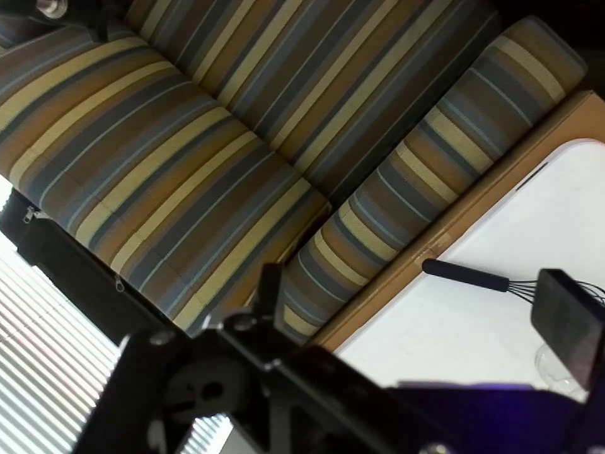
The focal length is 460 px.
[request] depth from camera for the surface at column 97, row 366
(A) 123.1cm (B) 78.3cm (C) 49.8cm
[reply] (A)
[request] Would you say the surface at column 472, row 295 sits under 29cm away from the camera?
(A) No (B) Yes
[reply] (A)
[request] The surface at column 77, row 369 and the surface at column 97, row 366: distance?
(A) 5.6cm (B) 2.6cm
[reply] (A)
[request] In this image, which is closer: the surface at column 375, row 199 or the surface at column 77, row 369?
(A) the surface at column 77, row 369 (B) the surface at column 375, row 199
[reply] (B)
